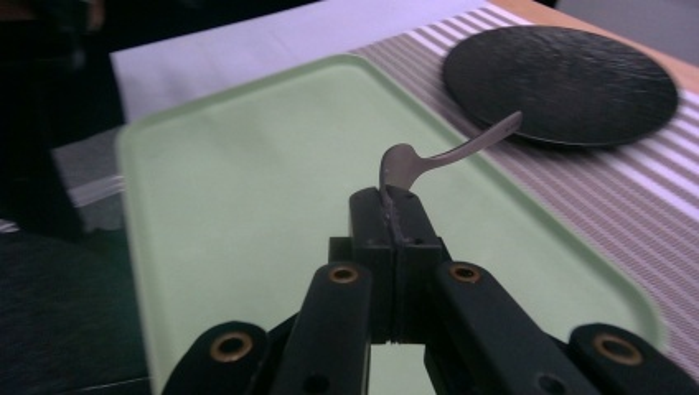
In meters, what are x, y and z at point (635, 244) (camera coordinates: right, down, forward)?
(0.196, 0.033, 0.243)

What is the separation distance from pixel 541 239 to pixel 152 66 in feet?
1.51

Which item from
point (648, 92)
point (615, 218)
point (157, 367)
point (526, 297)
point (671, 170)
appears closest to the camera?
point (157, 367)

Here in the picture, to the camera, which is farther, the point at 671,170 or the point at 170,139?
the point at 170,139

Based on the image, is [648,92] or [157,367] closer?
[157,367]

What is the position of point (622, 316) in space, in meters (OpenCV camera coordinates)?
(0.160, 0.070, 0.208)

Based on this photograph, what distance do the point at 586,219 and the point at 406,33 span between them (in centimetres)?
31.5

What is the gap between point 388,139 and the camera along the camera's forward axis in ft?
1.07

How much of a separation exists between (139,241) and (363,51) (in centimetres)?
32.1

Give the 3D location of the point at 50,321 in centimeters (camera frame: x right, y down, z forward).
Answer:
(-18.7, 7.8, 22.3)

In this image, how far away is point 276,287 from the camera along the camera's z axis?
237 mm

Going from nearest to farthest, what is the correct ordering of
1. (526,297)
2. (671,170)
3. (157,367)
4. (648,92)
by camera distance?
(157,367)
(526,297)
(671,170)
(648,92)

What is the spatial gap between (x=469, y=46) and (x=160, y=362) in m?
0.40

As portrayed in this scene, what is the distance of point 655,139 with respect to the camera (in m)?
0.31

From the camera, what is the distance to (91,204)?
3.837 ft

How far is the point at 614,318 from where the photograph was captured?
0.684 feet

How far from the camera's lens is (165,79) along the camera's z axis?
41.9 cm

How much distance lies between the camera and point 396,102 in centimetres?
36.0

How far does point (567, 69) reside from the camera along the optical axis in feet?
1.21

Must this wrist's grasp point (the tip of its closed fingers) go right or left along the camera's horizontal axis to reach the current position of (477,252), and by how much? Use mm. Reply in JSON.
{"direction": "right", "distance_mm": 78}

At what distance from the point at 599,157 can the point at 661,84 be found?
0.11m

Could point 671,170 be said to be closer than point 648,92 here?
Yes

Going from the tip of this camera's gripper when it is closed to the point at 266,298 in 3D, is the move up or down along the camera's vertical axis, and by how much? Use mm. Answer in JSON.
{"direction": "down", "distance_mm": 59}

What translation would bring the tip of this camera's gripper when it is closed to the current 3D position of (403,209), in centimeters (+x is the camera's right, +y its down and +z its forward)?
(0.6, -0.3, -1.6)

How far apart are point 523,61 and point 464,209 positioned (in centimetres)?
21.9

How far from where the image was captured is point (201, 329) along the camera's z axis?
221 millimetres

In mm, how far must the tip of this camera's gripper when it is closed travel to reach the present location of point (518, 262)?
166
